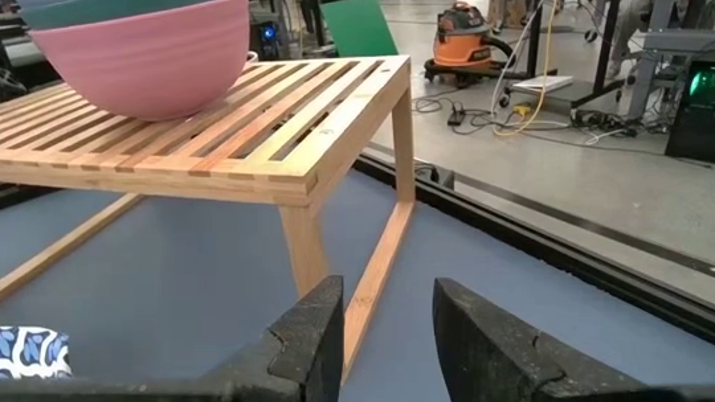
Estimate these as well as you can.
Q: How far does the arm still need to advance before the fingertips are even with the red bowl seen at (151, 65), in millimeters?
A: 193 mm
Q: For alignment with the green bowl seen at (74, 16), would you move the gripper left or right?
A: Left
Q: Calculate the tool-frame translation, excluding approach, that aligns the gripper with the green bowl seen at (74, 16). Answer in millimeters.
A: Left 179 mm, then up 82 mm
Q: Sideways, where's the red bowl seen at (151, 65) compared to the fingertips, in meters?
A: Left 0.138 m
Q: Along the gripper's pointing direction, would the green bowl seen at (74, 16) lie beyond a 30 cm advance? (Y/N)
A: N
